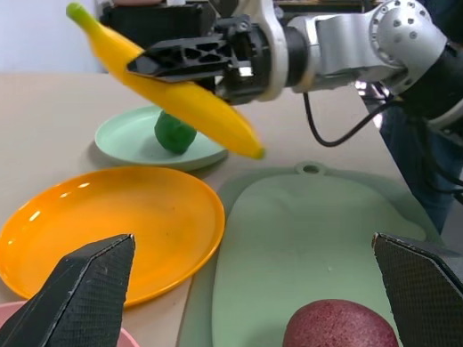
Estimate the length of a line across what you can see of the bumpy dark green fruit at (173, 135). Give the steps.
Physical span ≈ 5.0 cm
Endpoints: (155, 124), (190, 145)
Span in pixels = √((190 - 155)² + (145 - 124)²) = 41 px
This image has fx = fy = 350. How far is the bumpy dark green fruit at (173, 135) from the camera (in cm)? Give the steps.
Depth = focal length · physical span / span in pixels = 350 · 5.0 / 41 = 42.7 cm
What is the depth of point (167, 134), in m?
0.421
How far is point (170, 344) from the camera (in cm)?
22.9
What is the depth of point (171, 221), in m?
0.330
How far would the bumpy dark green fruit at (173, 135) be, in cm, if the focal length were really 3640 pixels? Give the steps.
Depth = focal length · physical span / span in pixels = 3640 · 5.0 / 41 = 443.9 cm
